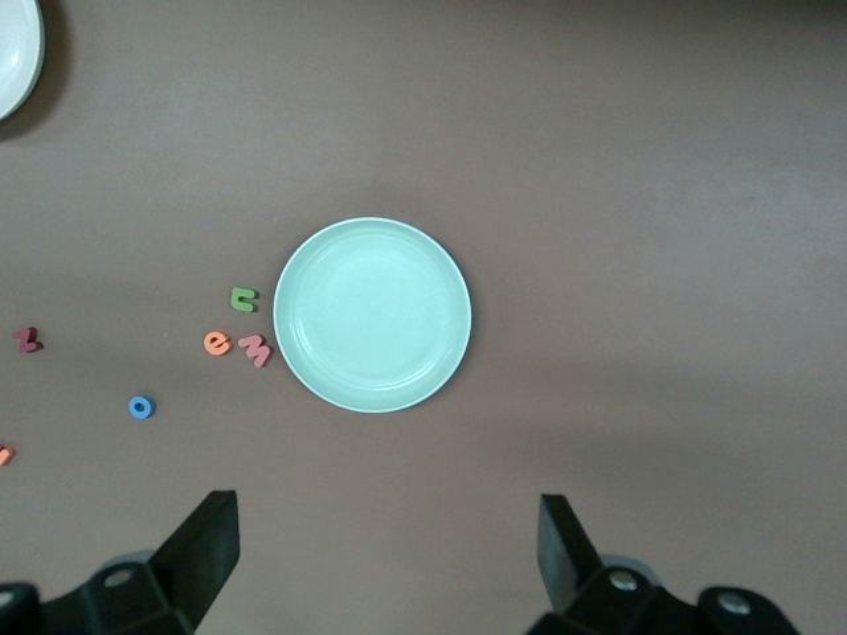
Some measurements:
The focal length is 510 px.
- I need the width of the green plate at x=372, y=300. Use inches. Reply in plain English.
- From the image, the width of the green plate at x=372, y=300 is estimated at 7.8 inches.
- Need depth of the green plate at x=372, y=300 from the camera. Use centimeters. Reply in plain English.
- In camera coordinates, the green plate at x=372, y=300 has a depth of 53.0 centimeters.
